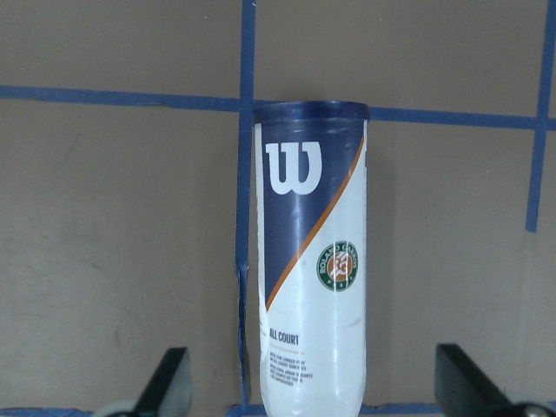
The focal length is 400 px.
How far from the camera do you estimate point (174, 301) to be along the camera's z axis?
31.1 centimetres

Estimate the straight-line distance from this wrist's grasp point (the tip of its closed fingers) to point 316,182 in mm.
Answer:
104

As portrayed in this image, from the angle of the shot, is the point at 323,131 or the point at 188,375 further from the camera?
the point at 323,131

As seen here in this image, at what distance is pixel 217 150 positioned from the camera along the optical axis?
302 millimetres

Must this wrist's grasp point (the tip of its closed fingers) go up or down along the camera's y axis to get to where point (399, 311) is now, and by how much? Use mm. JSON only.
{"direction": "down", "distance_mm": 24}

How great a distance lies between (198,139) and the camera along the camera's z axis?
11.81 inches

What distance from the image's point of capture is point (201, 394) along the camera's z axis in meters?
0.321

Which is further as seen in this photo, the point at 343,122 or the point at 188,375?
the point at 343,122

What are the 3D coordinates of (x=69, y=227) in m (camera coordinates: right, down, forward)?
(-0.156, 0.013, 0.299)

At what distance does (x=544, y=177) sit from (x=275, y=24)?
244mm

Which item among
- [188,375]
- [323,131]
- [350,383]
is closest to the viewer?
[188,375]

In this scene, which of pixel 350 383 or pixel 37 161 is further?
pixel 37 161

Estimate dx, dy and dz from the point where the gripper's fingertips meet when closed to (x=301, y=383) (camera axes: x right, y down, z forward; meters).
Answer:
(0.002, 0.051, 0.091)

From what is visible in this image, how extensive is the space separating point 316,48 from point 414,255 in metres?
0.178

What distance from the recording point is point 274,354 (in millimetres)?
259

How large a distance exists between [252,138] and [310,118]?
0.081 meters

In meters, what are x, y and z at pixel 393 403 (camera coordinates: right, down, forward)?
(0.095, 0.161, 0.334)

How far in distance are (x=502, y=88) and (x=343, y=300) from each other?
0.212 m

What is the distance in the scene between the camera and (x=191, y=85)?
0.295 meters

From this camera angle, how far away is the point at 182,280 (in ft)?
1.017

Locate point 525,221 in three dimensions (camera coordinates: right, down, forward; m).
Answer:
(0.200, 0.010, 0.326)

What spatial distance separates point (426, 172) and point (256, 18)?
0.566 ft

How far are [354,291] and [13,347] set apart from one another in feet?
0.853

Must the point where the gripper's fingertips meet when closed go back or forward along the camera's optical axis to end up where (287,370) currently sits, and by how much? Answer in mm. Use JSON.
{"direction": "forward", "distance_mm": 94}

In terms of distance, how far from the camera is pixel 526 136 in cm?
31.9

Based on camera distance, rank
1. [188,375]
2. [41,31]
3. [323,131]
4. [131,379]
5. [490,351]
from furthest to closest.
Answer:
1. [490,351]
2. [131,379]
3. [41,31]
4. [323,131]
5. [188,375]

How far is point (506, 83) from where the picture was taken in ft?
1.026
